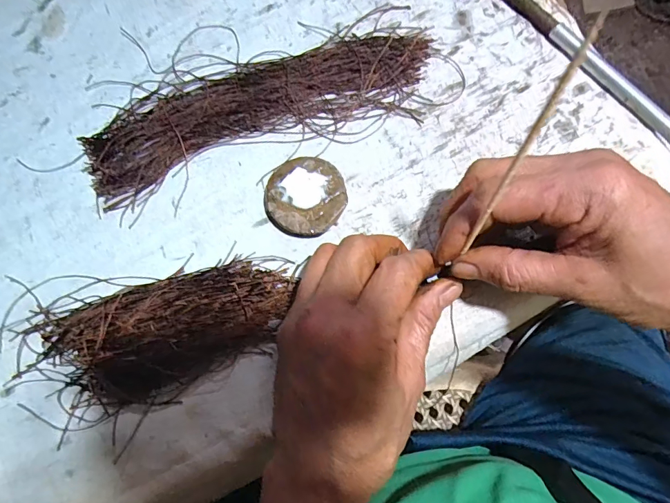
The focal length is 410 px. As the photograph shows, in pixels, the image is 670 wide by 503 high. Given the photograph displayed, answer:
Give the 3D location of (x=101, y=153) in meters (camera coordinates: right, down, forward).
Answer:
(-0.156, -0.066, 0.275)

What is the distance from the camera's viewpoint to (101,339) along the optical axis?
0.238 metres

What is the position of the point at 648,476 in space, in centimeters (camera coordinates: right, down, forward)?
(26.5, 19.0, 34.8)

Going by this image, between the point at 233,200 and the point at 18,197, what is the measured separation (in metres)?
0.145

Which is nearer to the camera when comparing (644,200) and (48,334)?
(644,200)

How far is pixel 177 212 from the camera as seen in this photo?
26.3cm

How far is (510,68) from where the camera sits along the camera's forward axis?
0.268 m

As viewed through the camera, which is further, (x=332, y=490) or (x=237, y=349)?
(x=237, y=349)

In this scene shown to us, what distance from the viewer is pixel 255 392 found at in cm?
23.3

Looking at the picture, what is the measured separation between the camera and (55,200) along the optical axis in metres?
0.273

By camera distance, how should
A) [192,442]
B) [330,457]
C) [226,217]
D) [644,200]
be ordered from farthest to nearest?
[226,217]
[192,442]
[330,457]
[644,200]

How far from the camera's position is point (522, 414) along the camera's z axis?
41.7 centimetres

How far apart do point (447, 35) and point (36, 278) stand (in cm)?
31.0

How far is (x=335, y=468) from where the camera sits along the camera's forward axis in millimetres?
184

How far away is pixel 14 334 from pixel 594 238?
31.7 centimetres

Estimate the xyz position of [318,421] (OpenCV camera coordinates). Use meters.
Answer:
(-0.008, 0.077, 0.187)

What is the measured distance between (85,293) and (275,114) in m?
0.163

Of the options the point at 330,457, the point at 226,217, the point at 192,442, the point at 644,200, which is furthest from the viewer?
the point at 226,217

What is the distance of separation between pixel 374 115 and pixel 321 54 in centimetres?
5.6

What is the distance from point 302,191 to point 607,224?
0.155 m

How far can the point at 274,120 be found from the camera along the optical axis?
0.890 feet

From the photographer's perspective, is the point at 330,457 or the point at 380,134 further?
the point at 380,134

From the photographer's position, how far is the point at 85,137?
0.909ft
